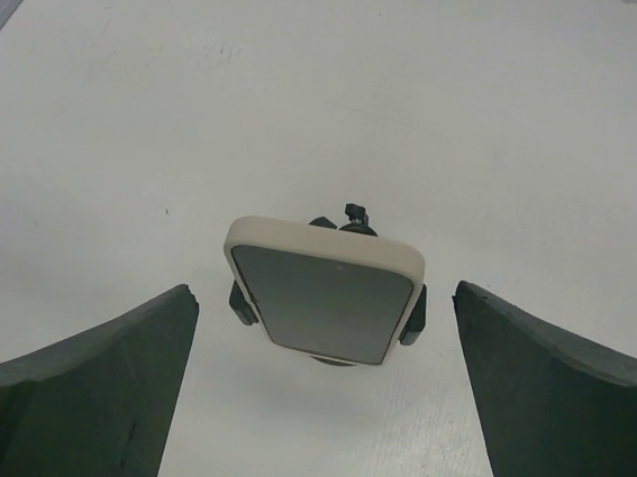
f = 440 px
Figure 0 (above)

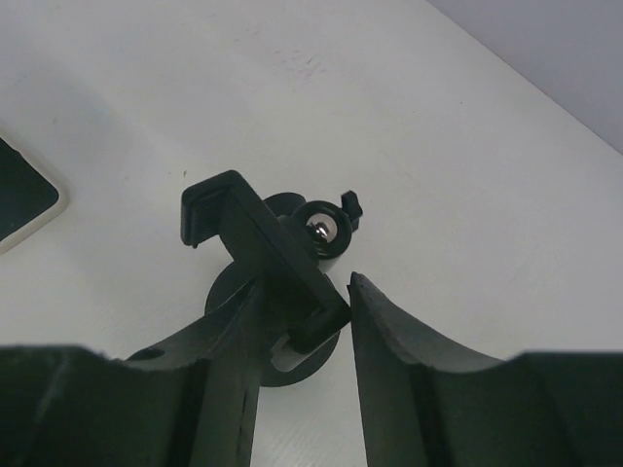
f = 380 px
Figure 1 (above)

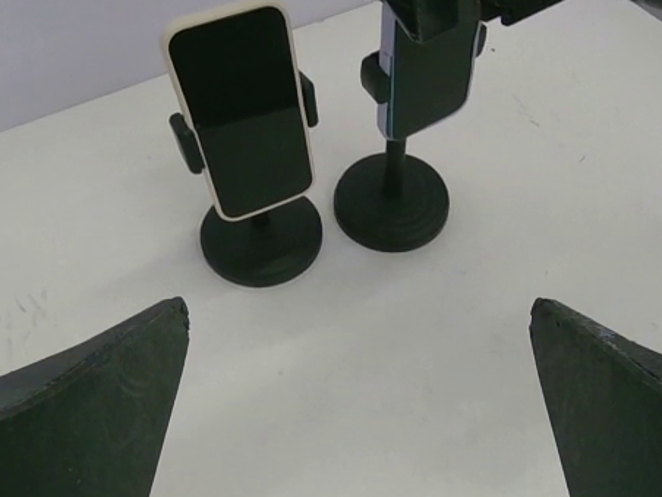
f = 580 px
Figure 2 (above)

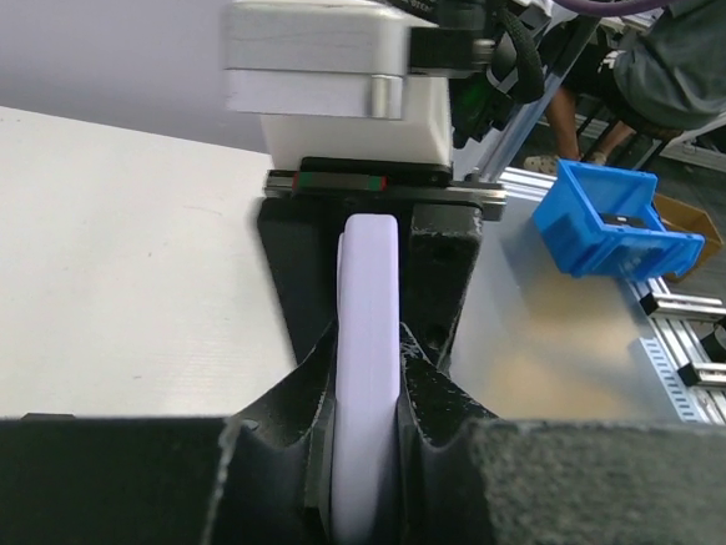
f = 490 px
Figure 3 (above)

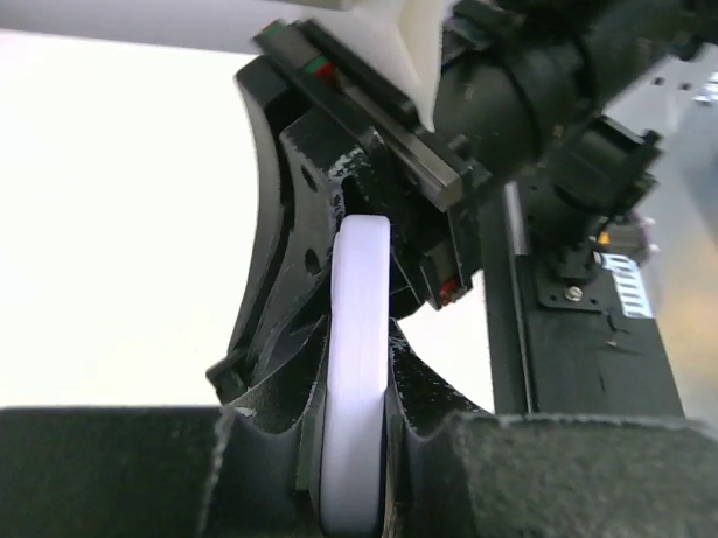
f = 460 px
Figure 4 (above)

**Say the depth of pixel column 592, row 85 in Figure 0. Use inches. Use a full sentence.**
The photo places pixel column 592, row 85 in Figure 0 at a depth of 18.7 in.

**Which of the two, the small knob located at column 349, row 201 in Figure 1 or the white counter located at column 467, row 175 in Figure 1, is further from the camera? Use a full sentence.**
Between the white counter located at column 467, row 175 in Figure 1 and the small knob located at column 349, row 201 in Figure 1, the one that lies farther from the camera is the white counter.

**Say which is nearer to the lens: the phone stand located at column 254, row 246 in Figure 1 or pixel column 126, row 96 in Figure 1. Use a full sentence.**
Of the two, the phone stand located at column 254, row 246 in Figure 1 and pixel column 126, row 96 in Figure 1, the one nearest the camera is the phone stand located at column 254, row 246 in Figure 1.

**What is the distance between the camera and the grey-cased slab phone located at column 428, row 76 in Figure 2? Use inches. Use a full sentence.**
Measured from the camera, the grey-cased slab phone located at column 428, row 76 in Figure 2 is 14.8 in away.

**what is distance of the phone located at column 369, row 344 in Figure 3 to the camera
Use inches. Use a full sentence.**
The phone located at column 369, row 344 in Figure 3 sits 3.6 in from the camera.

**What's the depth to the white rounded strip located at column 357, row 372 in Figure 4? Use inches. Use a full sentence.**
Relative to the camera, the white rounded strip located at column 357, row 372 in Figure 4 sits at a depth of 3.4 in.

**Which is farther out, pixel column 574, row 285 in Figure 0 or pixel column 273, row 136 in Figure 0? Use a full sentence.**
Between pixel column 574, row 285 in Figure 0 and pixel column 273, row 136 in Figure 0, the one lying at greater depth is pixel column 273, row 136 in Figure 0.

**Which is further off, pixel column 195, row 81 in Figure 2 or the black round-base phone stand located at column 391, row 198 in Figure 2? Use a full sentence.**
Between pixel column 195, row 81 in Figure 2 and the black round-base phone stand located at column 391, row 198 in Figure 2, the object deeper in the scene is the black round-base phone stand located at column 391, row 198 in Figure 2.

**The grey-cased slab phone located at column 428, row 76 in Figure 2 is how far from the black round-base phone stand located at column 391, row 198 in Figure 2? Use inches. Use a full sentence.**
The estimated distance from the grey-cased slab phone located at column 428, row 76 in Figure 2 to the black round-base phone stand located at column 391, row 198 in Figure 2 is 7.2 in.

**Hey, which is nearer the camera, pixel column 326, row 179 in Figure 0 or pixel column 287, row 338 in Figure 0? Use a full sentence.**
Of pixel column 326, row 179 in Figure 0 and pixel column 287, row 338 in Figure 0, the camera is closer to pixel column 287, row 338 in Figure 0.

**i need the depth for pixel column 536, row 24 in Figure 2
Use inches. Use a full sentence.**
Relative to the camera, pixel column 536, row 24 in Figure 2 sits at a depth of 29.2 in.

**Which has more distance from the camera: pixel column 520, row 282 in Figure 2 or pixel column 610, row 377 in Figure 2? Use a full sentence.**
Checking pixel column 610, row 377 in Figure 2 against pixel column 520, row 282 in Figure 2, the farther from the camera turns out to be pixel column 520, row 282 in Figure 2.

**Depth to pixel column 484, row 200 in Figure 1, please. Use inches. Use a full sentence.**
The camera's distance to pixel column 484, row 200 in Figure 1 comes out to 16.1 in.

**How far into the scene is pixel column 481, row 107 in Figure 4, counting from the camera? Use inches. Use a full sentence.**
The depth of pixel column 481, row 107 in Figure 4 is 5.1 in.

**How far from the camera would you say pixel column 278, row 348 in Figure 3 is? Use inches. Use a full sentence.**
Along the camera's viewing axis, pixel column 278, row 348 in Figure 3 is 21.1 in out.

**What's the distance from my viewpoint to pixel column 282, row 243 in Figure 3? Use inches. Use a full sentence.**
Pixel column 282, row 243 in Figure 3 is at a depth of 6.3 in.

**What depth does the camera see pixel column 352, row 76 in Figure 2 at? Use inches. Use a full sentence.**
The z-distance from the camera to pixel column 352, row 76 in Figure 2 is 26.7 in.

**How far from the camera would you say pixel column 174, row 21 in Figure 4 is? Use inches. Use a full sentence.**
The range from the camera to pixel column 174, row 21 in Figure 4 is 24.0 in.

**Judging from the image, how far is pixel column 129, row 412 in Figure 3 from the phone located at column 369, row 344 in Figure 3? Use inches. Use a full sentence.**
The Euclidean distance from pixel column 129, row 412 in Figure 3 to the phone located at column 369, row 344 in Figure 3 measures 17.0 in.

